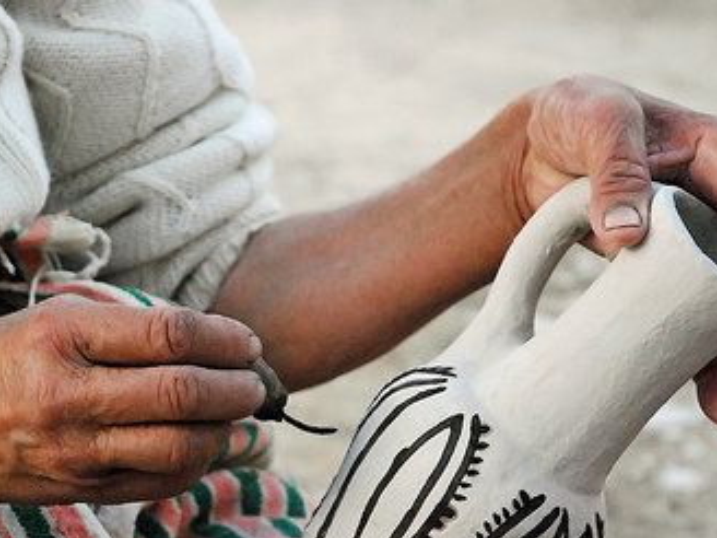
the pitcher handle further than 40 cm from cam
True or false?

True

Estimate depth: the white ceramic pitcher. Answer in a sentence.

From where the picture was taken, the white ceramic pitcher is about 95.6 cm away.

what is distance of the point at (7, 149) to the camera
Use a full sentence.

The distance between the camera and the point at (7, 149) comes out to 108.5 cm.

quick check: the point at (151, 418) or the point at (191, 235) closer to cam? Answer in a sentence.

Between the point at (151, 418) and the point at (191, 235), the one that comes first in depth is the point at (151, 418).

